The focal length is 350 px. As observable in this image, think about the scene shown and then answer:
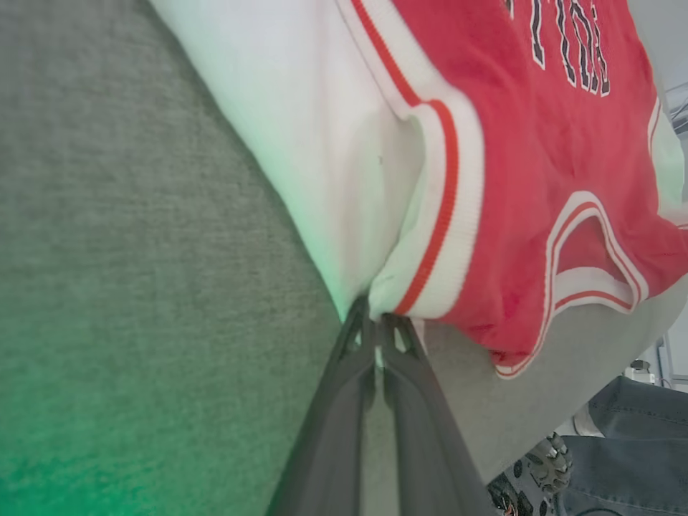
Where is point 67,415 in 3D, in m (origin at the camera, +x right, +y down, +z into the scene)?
(-0.044, 0.025, 0.059)

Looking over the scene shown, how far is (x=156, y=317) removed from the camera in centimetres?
6.5

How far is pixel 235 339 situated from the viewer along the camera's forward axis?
0.075 meters

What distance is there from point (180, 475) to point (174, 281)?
3.7 cm

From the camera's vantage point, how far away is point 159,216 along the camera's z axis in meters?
0.065

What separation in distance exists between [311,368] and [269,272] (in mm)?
26

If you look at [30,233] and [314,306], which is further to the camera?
[314,306]

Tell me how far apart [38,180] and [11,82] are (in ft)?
0.049

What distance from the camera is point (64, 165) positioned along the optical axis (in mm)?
58

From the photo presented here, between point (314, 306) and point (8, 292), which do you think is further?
point (314, 306)

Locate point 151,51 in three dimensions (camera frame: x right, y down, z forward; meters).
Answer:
(-0.034, -0.036, 0.064)

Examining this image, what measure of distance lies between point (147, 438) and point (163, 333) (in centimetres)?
1.9

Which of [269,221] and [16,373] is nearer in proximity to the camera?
[16,373]

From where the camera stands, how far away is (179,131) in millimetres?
66

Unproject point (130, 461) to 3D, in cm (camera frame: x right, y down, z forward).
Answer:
(-3.7, 3.6, 6.5)

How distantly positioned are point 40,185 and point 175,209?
0.062 feet

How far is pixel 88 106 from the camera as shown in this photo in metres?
0.059

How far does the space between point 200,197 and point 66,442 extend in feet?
0.150

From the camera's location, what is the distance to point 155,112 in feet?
0.210

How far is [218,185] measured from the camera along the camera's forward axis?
0.072m

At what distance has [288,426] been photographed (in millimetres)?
82
